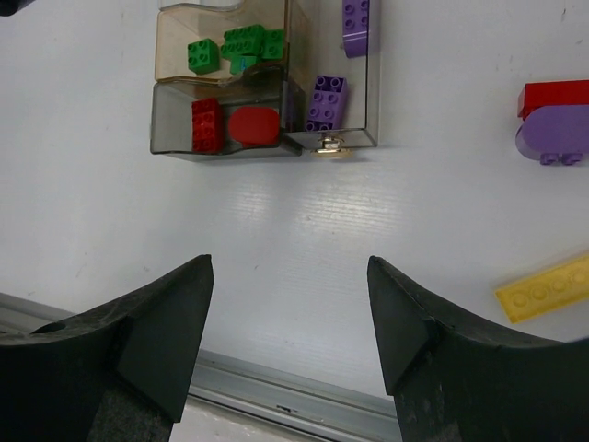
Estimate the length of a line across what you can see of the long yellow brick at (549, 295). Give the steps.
Real size ≈ 3.1 cm
Edge pixels: (541, 272), (554, 309)
Size in pixels = sqrt((554 - 541)^2 + (309 - 272)^2) = 39 px
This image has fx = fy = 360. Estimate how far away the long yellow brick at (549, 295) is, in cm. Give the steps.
Distance = focal length * real size / size in pixels = 360 * 3.1 / 39 = 28.6 cm
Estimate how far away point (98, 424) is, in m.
0.07
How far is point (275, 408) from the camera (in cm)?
40.9
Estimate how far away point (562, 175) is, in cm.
30.6
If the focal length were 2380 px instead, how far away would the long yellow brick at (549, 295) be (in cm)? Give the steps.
Distance = focal length * real size / size in pixels = 2380 * 3.1 / 39 = 189.2 cm
